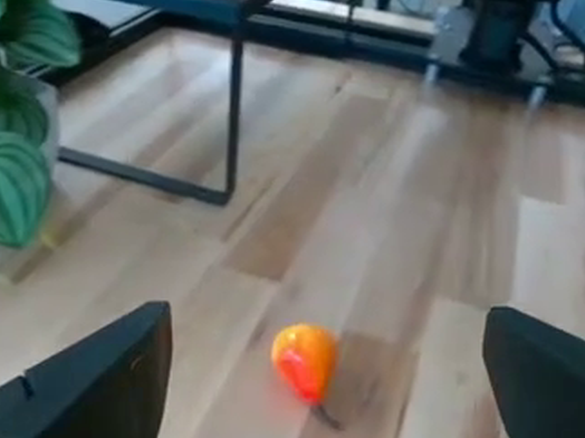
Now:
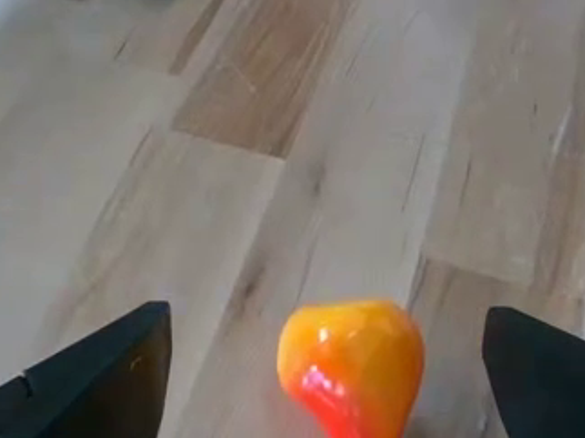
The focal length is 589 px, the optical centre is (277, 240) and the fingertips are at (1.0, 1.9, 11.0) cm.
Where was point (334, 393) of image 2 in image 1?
[296, 361]
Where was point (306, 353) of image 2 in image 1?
[284, 345]
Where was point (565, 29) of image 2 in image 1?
[426, 239]
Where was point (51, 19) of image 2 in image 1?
[160, 211]
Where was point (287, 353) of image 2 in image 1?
[275, 348]
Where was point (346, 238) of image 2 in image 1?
[307, 318]
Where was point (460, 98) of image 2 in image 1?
[368, 265]
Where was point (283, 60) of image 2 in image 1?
[282, 240]
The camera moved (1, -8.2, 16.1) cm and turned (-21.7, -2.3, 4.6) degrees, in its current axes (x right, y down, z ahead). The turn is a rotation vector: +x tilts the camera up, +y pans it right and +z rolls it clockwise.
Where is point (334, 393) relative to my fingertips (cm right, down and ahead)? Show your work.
Match in image 1: (296, 361)
Lens distortion: small
Without the rotation = (296, 361) rotated by (21.7, 2.3, -4.6) degrees = (320, 133)
Shift in y = 133 − 393 = -260 px
Pixels from centre = 133 − 240 = -107 px
Depth = (focal length × move down − pixels from centre × move ahead) / shift = (589 × (-8.2) − (-107) × 16.1) / (-260) = (-4829.8 − (-1722.7)) / (-260) = -3107.1 / (-260) = 12.0 cm
Right of the camera = (x − centre x) × depth / focal length = (334 − 277) × 12.0 / 589 = 1.2 cm
Down from the camera = (y − centre y) × depth / focal length = (393 − 240) × 12.0 / 589 = 3.1 cm
Offset = (right, down, depth) − fingertips = (1.2, 3.1, 12.0) − (1.0, 1.9, 11.0) = (0.2, 1.2, 1.0) cm
Between the fingers? maybe
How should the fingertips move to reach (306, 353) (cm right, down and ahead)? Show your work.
Match in image 1: (284, 345)
Lens distortion: small
Without the rotation = (284, 345) rotated by (21.7, 2.3, -4.6) degrees = (307, 117)
Shift in y = 117 − 353 = -236 px
Pixels from centre = 117 − 240 = -123 px
Depth = (focal length × move down − pixels from centre × move ahead) / shift = (589 × (-8.2) − (-123) × 16.1) / (-236) = (-4829.8 − (-1980.3)) / (-236) = -2849.5 / (-236) = 12.1 cm
Right of the camera = (x − centre x) × depth / focal length = (306 − 277) × 12.1 / 589 = 0.6 cm
Down from the camera = (y − centre y) × depth / focal length = (353 − 240) × 12.1 / 589 = 2.3 cm
Offset = (right, down, depth) − fingertips = (0.6, 2.3, 12.1) − (1.0, 1.9, 11.0) = (-0.4, 0.4, 1.1) cm
Between the fingers? maybe
